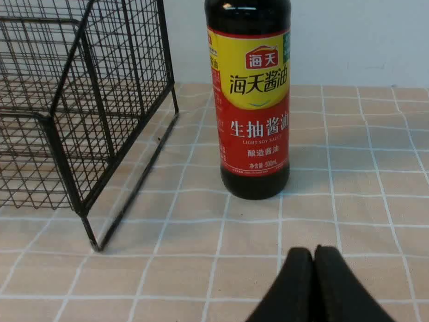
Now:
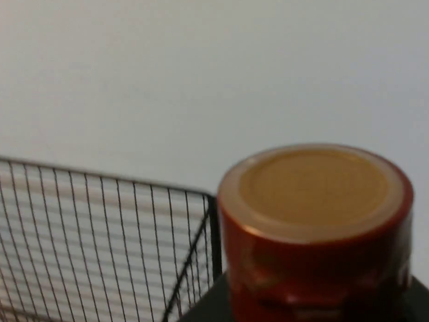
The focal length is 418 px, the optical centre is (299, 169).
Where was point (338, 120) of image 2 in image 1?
out of view
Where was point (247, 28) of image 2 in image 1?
out of view
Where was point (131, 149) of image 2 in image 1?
out of view
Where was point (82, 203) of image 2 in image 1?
out of view
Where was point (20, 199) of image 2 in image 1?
out of view
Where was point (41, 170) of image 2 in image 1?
out of view
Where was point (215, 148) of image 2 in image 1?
out of view
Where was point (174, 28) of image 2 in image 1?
out of view
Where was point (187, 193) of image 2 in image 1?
out of view
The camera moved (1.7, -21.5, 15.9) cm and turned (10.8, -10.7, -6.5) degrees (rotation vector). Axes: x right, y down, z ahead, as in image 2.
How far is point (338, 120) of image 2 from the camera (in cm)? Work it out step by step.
Match in image 1: out of view, so can't triangulate
Depth by eye ≈ 32.5 cm
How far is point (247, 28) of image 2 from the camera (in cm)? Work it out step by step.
Match in image 1: out of view, so can't triangulate
Depth by eye ≈ 30.6 cm
